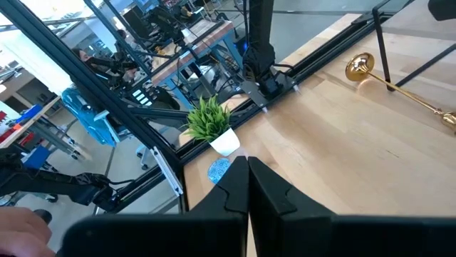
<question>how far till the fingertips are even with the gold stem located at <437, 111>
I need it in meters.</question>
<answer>Approximately 0.273 m.</answer>
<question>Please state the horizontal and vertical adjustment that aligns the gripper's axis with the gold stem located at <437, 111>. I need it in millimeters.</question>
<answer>Right 341 mm, down 55 mm.</answer>
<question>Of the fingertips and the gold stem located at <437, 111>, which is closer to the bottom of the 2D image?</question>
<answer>The fingertips.</answer>
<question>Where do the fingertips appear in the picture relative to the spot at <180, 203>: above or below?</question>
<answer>Above.</answer>
